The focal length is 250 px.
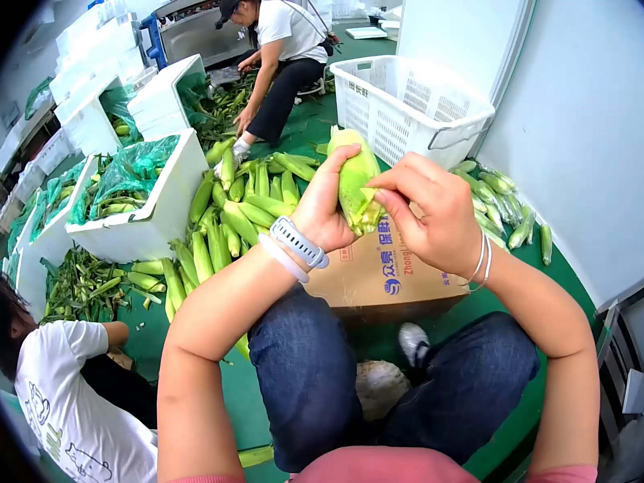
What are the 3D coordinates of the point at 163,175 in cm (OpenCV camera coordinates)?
(-52.8, -21.6, 67.7)

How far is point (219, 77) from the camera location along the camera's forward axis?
3.818 ft

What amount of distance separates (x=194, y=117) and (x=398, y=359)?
1512 mm

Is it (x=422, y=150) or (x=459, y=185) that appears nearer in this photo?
(x=459, y=185)

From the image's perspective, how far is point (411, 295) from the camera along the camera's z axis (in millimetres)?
552

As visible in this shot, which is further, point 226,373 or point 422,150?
point 422,150

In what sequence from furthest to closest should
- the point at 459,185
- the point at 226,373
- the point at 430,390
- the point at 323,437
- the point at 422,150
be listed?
the point at 422,150 > the point at 226,373 > the point at 430,390 > the point at 323,437 > the point at 459,185

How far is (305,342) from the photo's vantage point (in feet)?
0.795

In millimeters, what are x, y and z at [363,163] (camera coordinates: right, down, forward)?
(41, -80, 243)

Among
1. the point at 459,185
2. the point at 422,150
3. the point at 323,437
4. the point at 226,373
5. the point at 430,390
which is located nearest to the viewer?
the point at 459,185

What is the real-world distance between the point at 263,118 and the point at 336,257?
0.792 metres

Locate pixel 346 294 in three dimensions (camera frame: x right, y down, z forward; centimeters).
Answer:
(5.4, 12.1, 55.2)

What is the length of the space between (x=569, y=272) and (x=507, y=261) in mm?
1095

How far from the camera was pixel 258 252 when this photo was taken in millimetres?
237

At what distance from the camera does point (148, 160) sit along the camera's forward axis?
69.6cm

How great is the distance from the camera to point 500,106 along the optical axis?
2.573 ft

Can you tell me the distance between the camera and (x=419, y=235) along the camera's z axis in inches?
7.51

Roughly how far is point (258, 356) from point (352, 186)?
0.725ft

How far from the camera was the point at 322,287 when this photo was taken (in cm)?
56.3

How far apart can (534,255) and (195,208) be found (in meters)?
1.460

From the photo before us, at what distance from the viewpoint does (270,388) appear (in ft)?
0.860

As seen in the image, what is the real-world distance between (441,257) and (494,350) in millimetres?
151

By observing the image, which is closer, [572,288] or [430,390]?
[430,390]
